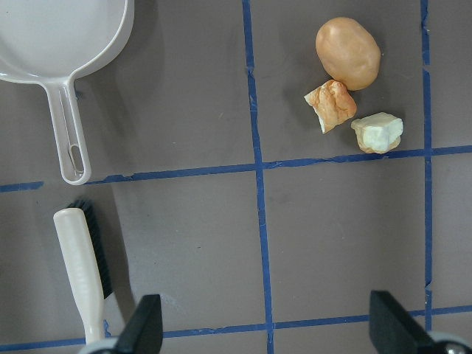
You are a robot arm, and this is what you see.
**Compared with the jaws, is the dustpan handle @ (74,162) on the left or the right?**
Left.

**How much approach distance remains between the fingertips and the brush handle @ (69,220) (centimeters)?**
27.2 centimeters.

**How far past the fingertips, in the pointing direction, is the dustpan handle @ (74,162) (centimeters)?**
26.1 centimeters.

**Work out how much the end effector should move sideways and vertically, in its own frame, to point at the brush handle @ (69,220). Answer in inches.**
Left 9.0 inches and down 1.0 inches.

